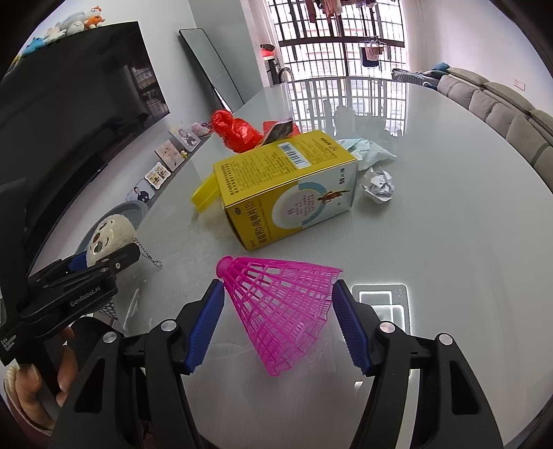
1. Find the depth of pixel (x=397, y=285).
15 cm
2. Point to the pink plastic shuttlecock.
(x=282, y=307)
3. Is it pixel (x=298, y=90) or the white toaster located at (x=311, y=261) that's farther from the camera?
I don't see any white toaster in this image.
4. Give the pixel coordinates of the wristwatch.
This photo doesn't show any wristwatch.
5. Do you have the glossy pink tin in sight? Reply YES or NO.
NO
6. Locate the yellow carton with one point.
(x=287, y=193)
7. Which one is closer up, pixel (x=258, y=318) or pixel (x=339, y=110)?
pixel (x=258, y=318)
